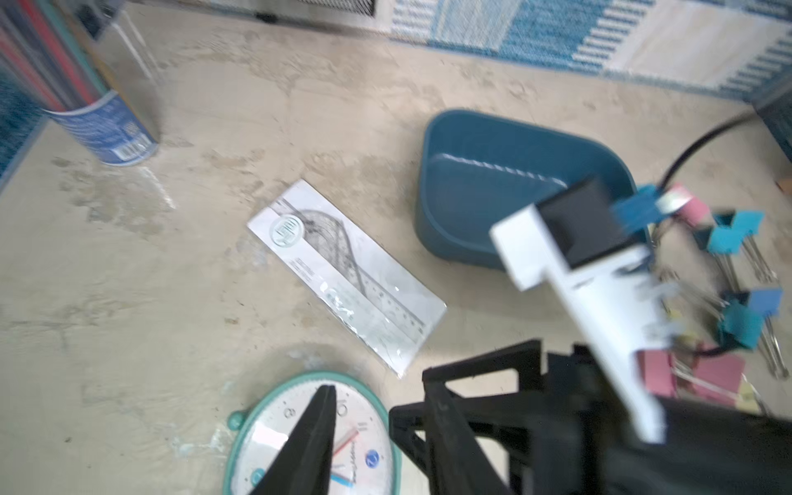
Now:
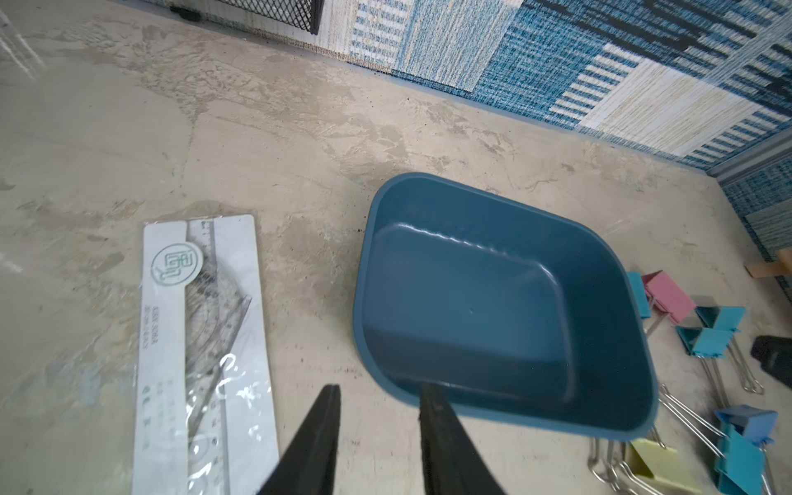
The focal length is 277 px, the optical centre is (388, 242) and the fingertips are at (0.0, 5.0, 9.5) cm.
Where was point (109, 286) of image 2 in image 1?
[258, 200]
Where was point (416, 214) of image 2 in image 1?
[456, 145]
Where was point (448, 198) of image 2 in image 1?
[480, 128]
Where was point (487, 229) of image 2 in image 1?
[513, 154]
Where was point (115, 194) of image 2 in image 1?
[250, 146]
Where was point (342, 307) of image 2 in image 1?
[406, 212]
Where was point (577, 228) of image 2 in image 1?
[588, 144]
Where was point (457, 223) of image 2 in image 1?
[489, 150]
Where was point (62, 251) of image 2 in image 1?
[229, 180]
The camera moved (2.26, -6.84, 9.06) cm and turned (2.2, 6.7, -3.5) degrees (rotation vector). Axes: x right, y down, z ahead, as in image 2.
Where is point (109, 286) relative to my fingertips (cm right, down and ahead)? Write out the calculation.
In image 1: (258, 200)
Lens distortion: small
Corrected for the turn = (258, 200) rotated by (-2.2, -6.7, 3.5) degrees = (220, 199)
Disparity in x = 220 - 109 = 111 px
Pixels from centre = 220 - 388 = -168 px
Depth = (focal length × move right - pixels from centre × move ahead) / disparity = (277 × 2.26 - (-168) × 9.06) / 111 = (626.02 - (-1522.08)) / 111 = 2148.1 / 111 = 19.4 cm
Right of the camera ≈ -19.5 cm
Down from the camera ≈ 2.9 cm
Offset = (right, down, depth) - fingertips = (-19.5, 2.9, 19.4) - (0.0, 5.0, 9.5) = (-19.5, -2.1, 9.9) cm
If I closed now, would that point be between the fingertips? no
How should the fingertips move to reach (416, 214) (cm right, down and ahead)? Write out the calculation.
In image 1: (456, 145)
Lens distortion: small, but non-square pixels can throw off triangulation
Depth by eye ≈ 26.8 cm
Right of the camera ≈ 2.7 cm
Down from the camera ≈ -2.5 cm
Offset = (right, down, depth) - fingertips = (2.7, -2.5, 26.8) - (0.0, 5.0, 9.5) = (2.7, -7.5, 17.3) cm
If I closed now, would that point be between the fingertips? no
